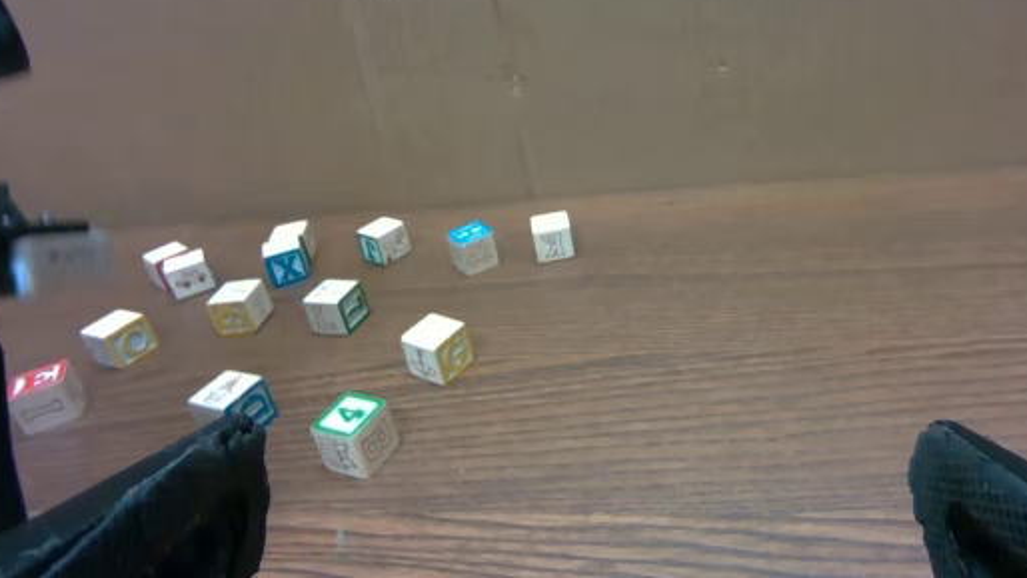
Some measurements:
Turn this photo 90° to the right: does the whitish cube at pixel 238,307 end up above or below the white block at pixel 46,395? Below
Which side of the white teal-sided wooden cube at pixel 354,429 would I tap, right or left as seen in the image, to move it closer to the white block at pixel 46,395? Right
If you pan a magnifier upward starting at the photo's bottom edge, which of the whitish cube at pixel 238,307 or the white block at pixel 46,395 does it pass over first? The white block
